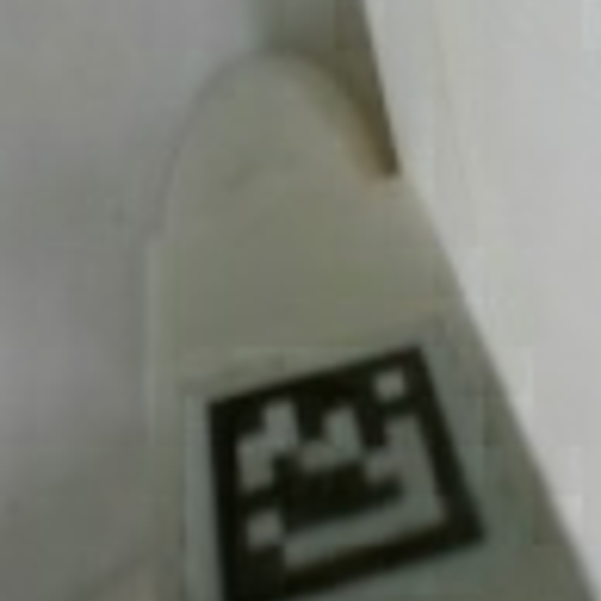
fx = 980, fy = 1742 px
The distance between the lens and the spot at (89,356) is 15cm.
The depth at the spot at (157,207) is 14cm.
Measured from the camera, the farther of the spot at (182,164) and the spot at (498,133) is the spot at (182,164).
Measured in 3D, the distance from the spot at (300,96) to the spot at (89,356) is 4cm.
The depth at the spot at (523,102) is 11cm.
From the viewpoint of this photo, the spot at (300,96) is 13cm away.
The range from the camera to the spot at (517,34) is 11cm.
